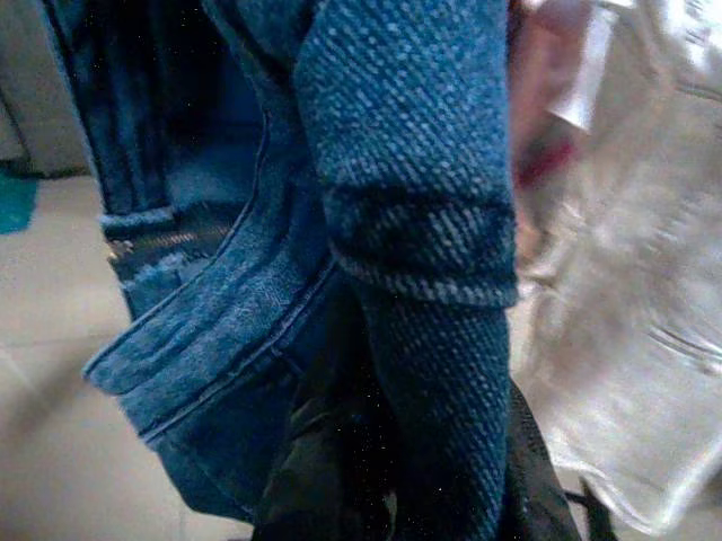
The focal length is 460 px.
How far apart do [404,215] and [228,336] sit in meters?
0.069

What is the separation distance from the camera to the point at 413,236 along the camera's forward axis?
2.15 inches

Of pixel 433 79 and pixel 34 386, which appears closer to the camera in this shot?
pixel 433 79

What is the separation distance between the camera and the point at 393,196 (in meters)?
0.055

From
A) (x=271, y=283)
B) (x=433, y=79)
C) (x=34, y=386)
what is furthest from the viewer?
(x=34, y=386)

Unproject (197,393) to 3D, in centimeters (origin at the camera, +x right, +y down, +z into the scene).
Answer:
(-4.0, 3.1, 11.1)

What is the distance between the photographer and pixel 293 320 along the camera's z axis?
0.343 feet

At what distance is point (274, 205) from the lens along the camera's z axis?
0.347 ft

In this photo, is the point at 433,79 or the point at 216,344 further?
the point at 216,344

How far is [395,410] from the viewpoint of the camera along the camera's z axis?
5.9 cm

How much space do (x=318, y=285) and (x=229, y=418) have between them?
0.041 meters

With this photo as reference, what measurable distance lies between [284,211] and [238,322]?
0.028 metres

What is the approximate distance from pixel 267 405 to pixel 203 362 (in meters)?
0.019

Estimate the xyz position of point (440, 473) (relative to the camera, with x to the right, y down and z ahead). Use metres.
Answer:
(0.010, 0.026, 0.057)

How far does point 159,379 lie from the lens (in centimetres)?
11.3

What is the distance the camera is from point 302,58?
5.7 centimetres

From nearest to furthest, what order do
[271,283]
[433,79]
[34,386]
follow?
[433,79] < [271,283] < [34,386]

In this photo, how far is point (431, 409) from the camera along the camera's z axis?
5.6 cm

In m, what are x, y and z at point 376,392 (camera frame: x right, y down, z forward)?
(0.002, 0.018, 0.064)

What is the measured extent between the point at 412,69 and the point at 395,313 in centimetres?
2.9

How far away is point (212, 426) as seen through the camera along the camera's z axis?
0.367 feet

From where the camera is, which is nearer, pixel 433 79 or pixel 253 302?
pixel 433 79

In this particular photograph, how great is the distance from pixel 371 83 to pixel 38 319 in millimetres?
1060
